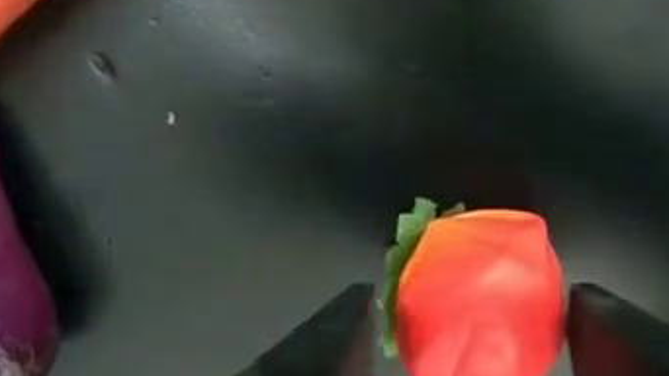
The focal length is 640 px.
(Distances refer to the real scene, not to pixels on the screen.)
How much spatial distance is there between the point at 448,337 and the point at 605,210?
0.142ft

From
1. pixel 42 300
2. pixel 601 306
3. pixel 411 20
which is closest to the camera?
pixel 601 306

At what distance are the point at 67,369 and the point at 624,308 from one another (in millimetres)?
122

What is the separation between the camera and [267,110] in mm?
125

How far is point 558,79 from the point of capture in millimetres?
112

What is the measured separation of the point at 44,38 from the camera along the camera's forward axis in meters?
0.13

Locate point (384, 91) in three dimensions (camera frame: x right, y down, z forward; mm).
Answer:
(10, -18, 119)

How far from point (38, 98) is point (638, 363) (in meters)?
0.12

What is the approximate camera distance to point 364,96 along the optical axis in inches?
4.74

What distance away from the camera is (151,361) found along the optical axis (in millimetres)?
147

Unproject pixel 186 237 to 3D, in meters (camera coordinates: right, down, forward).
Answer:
(-0.030, 0.010, 0.136)

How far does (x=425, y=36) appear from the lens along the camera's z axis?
0.378 ft

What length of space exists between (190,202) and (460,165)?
5.5 cm

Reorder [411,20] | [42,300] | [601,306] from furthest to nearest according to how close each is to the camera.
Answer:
[42,300] > [411,20] > [601,306]

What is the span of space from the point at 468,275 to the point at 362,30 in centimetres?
4.9

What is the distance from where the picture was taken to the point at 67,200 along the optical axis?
13.9cm

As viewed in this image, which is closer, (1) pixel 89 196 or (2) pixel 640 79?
(2) pixel 640 79

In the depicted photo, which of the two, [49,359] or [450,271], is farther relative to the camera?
[49,359]

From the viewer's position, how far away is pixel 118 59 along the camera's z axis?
128mm

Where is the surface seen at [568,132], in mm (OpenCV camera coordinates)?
(44, -10, 115)

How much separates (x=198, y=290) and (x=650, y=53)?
0.10 metres

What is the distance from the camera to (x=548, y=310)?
98mm
